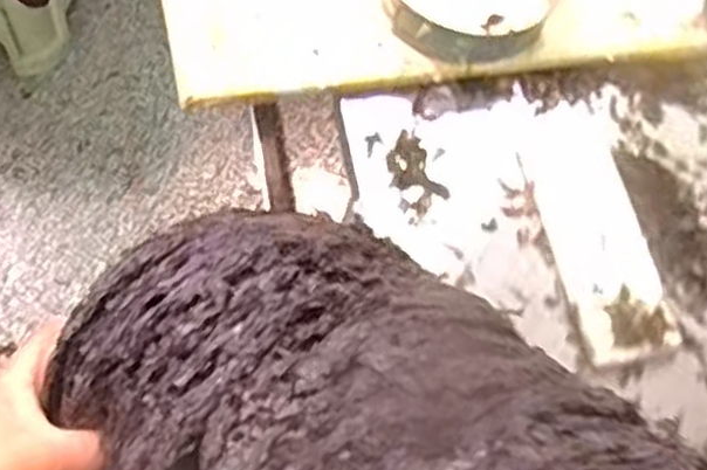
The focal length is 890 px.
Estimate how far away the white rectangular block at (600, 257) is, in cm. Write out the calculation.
Endpoints: (549, 116), (639, 361)
Physical span ≈ 21.8 cm
Span in the image = sqrt((639 - 549)^2 + (361 - 116)^2) = 261 px
Depth = focal length * physical span / span in the image = 890 * 21.8 / 261 = 74.3 cm
